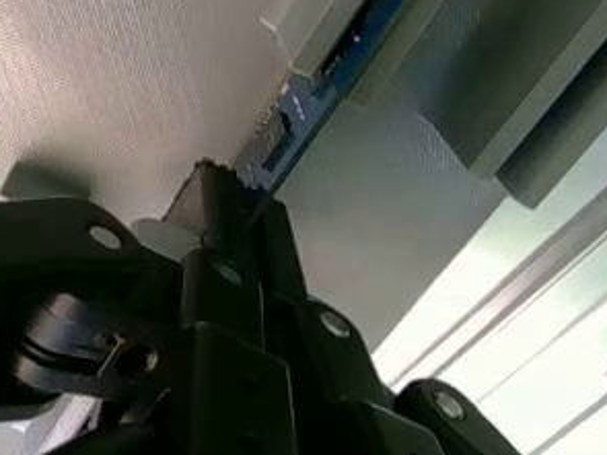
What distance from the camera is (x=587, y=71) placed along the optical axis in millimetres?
143

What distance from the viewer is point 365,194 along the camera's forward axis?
170 millimetres

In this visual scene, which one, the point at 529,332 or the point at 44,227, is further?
the point at 529,332

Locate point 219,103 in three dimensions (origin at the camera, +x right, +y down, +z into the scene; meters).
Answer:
(-0.016, -0.023, 0.157)

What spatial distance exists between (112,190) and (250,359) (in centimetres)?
7.4

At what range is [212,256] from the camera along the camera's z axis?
12.7 cm

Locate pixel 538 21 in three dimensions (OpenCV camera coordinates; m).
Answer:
(0.039, -0.034, 0.148)

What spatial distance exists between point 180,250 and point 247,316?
0.84 inches

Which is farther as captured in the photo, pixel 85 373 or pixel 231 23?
pixel 231 23

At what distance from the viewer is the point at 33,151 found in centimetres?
15.6

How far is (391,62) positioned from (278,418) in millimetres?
69

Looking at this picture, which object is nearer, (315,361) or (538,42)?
(315,361)

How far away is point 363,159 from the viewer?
6.53 inches

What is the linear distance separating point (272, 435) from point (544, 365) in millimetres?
130

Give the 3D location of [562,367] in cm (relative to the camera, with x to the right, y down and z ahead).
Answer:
(6.1, 3.4, 20.5)

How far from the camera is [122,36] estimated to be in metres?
0.149

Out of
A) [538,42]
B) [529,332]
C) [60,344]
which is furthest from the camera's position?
[529,332]

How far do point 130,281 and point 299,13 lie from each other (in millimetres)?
57

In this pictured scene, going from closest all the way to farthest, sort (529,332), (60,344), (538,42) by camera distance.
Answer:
1. (60,344)
2. (538,42)
3. (529,332)

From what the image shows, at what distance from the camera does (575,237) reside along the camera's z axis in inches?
7.42

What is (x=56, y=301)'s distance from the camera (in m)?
0.104

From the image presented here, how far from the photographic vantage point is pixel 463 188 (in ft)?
0.562

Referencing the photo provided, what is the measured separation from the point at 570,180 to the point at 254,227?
73 mm
